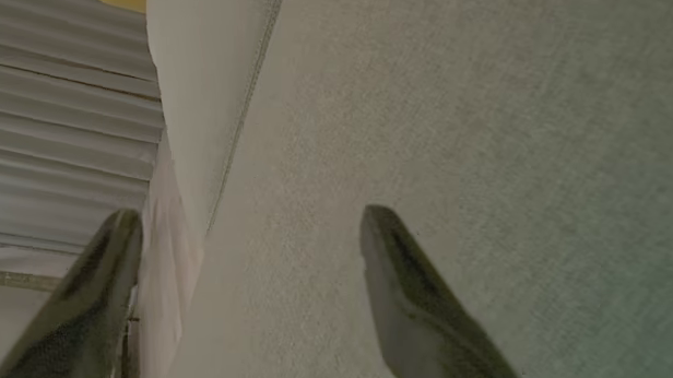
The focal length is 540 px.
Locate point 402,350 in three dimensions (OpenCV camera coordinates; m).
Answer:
(0.010, 0.025, 0.085)

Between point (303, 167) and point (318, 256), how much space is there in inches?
1.99

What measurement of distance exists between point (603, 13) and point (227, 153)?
524 millimetres

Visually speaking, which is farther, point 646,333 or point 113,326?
point 646,333

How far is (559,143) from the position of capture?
147mm

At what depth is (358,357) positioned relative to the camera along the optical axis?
0.201m

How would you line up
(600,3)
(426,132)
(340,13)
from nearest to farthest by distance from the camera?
(600,3) < (426,132) < (340,13)

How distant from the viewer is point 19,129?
345.1cm

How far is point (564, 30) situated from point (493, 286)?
0.230 ft

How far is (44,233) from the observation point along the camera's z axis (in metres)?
3.804

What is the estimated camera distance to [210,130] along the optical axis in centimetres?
65.2

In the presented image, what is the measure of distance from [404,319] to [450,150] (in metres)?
0.104

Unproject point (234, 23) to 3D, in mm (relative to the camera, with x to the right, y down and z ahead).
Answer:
(-118, -193, 616)

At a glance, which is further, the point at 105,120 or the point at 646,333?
the point at 105,120

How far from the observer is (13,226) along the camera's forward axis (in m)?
3.703

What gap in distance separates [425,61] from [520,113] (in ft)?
0.164

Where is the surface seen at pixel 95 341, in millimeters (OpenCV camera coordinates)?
(-37, 24, 78)

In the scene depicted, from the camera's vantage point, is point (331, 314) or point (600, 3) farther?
point (331, 314)

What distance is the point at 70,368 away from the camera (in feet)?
0.233

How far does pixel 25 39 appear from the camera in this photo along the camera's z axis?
324.1 cm

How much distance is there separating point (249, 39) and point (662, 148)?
0.518 metres

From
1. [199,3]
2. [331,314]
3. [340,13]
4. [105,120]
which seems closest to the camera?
[331,314]

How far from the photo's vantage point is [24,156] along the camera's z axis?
3.537 meters
